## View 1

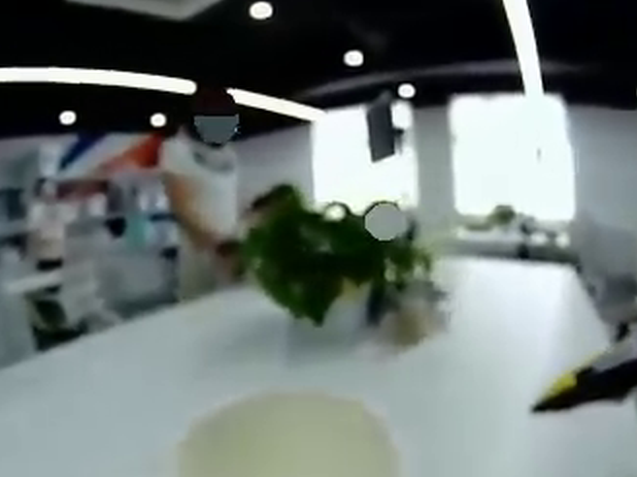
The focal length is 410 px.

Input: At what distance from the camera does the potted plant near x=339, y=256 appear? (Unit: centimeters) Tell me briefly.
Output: Maybe 74.4 cm.
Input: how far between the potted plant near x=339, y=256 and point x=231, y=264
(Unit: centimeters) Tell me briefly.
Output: About 77.0 cm.
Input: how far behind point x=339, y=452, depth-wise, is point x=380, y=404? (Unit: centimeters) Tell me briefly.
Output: That's about 42.9 cm.
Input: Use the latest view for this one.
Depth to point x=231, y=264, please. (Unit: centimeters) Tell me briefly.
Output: 143.4 cm from the camera.
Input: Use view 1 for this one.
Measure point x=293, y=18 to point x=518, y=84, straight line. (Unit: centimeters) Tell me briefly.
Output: The distance is about 299.4 cm.
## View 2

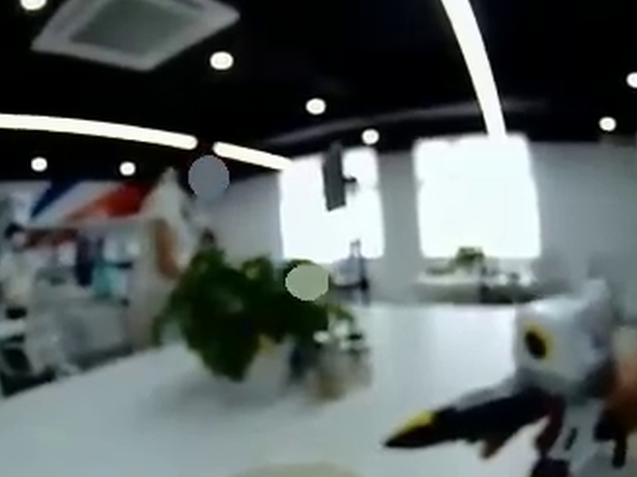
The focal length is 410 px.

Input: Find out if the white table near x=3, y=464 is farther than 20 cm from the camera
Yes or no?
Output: Yes.
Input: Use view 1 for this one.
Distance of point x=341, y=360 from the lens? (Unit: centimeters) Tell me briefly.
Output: 71.5 cm or so.
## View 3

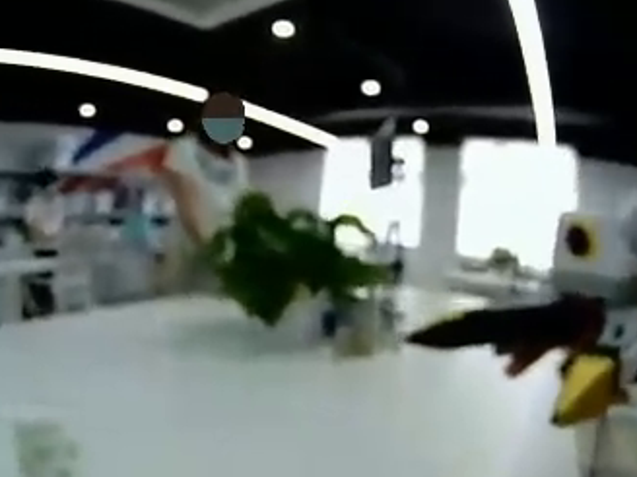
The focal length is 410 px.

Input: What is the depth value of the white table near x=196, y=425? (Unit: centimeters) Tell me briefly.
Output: 43.7 cm or so.
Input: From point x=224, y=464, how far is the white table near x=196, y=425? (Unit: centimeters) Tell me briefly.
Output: About 9.3 cm apart.
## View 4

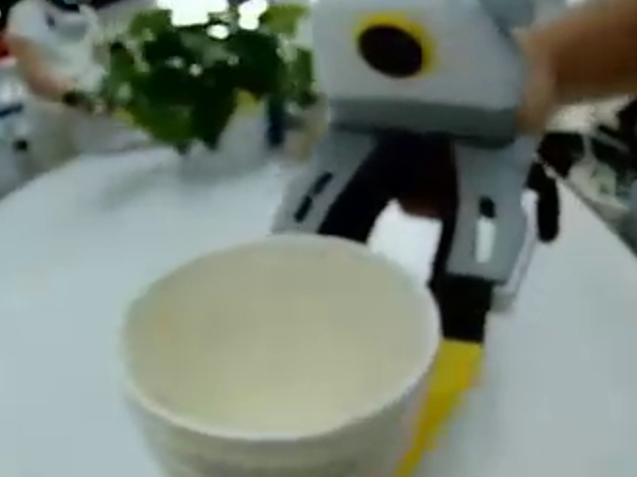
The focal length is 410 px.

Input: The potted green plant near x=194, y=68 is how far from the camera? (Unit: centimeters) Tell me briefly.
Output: It's roughly 52.9 cm from the lens.
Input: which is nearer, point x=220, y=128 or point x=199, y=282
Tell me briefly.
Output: Looks like point x=199, y=282.
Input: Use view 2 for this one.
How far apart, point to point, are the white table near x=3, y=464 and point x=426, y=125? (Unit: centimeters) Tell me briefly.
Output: Roughly 576.5 cm in a straight line.
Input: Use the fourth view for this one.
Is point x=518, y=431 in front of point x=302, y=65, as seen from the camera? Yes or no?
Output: Yes.
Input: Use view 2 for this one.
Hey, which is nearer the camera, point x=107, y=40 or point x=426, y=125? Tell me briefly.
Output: Point x=107, y=40 is the nearer one.
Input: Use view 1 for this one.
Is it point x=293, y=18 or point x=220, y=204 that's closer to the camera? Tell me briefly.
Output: The closer one is point x=220, y=204.
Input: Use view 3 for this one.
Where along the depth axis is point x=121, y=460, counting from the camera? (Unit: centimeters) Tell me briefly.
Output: Estimated at 33.8 cm.
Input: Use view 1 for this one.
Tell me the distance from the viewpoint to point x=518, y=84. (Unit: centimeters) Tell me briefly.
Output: The camera is 476.8 cm from point x=518, y=84.
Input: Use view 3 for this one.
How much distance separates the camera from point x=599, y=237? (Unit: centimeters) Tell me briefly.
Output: About 23.9 cm.
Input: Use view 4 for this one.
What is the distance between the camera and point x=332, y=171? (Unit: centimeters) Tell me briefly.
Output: That's 17.3 cm.
